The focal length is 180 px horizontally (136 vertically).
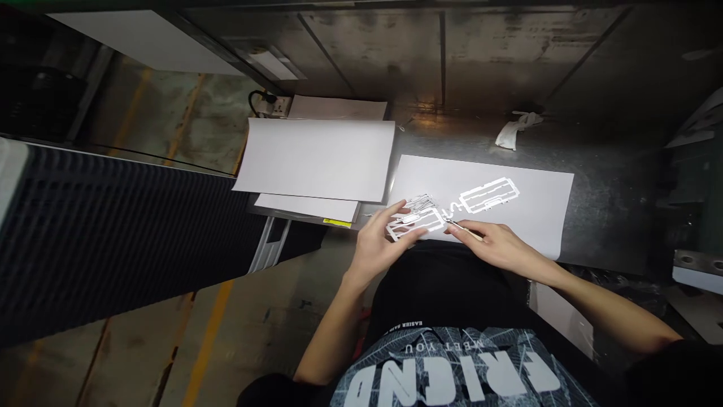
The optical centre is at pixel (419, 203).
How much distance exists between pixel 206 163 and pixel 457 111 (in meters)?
2.174

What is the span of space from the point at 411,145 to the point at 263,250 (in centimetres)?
106.8

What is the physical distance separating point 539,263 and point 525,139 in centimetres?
46.8

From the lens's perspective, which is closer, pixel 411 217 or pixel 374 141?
pixel 411 217

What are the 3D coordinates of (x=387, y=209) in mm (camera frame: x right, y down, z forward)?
(-49, 13, 274)

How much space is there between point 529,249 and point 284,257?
4.398 ft

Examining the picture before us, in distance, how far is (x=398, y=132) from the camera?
0.554 m

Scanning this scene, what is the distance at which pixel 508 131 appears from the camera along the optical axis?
0.486 meters

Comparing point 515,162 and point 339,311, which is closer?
point 339,311

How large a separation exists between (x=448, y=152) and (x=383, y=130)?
208 mm

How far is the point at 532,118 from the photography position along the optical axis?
47.6cm

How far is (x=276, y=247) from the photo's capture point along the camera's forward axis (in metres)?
1.011

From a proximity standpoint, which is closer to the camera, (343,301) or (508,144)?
(343,301)

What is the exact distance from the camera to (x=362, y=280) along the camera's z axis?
9.94 inches

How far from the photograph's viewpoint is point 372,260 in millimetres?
250

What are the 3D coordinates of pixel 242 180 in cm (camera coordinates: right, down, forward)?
(-57.4, -9.8, 58.0)

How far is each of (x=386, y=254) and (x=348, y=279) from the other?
7.4 centimetres

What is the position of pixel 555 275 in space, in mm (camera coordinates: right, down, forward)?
(166, 117, 220)

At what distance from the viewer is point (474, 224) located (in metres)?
0.278

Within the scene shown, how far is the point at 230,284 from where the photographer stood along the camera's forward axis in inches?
62.59

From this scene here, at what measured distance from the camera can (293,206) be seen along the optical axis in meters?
0.627
